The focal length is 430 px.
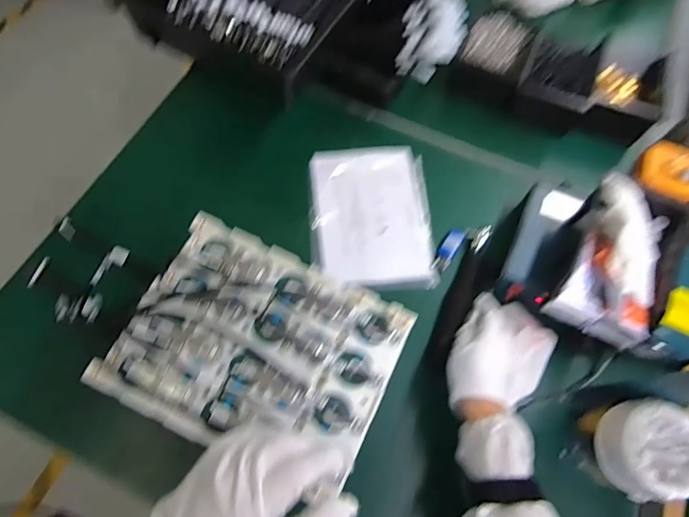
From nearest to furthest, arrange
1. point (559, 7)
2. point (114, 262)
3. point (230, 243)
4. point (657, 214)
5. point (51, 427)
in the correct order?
point (230, 243) → point (657, 214) → point (114, 262) → point (51, 427) → point (559, 7)

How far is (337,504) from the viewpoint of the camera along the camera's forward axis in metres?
0.28

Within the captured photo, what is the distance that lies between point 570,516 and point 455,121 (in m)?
0.58

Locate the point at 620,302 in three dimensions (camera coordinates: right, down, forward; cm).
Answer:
(27.8, 4.5, 43.7)

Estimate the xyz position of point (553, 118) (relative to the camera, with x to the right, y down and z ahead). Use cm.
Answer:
(32.5, -21.7, 67.3)

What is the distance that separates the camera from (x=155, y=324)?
1.314 ft

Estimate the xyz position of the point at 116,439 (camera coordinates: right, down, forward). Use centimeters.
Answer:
(-39.6, 31.5, 75.5)

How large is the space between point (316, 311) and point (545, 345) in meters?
0.30

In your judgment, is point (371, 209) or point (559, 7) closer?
point (371, 209)

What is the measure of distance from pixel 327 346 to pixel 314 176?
0.32 m

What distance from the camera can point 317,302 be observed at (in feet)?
1.36

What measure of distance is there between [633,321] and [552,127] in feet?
1.15

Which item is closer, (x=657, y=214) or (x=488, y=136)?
(x=657, y=214)

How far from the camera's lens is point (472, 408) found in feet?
1.42

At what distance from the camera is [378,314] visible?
1.325 feet

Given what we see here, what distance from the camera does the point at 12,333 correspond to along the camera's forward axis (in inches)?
23.12

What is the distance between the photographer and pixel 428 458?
49.9 cm

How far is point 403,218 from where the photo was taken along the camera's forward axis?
2.069ft

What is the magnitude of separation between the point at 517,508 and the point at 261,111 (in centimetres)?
57.2

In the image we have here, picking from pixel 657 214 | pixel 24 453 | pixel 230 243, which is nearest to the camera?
pixel 230 243

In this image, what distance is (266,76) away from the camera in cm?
62.7

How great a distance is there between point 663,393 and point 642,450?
0.09 meters

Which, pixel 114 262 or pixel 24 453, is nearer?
pixel 114 262
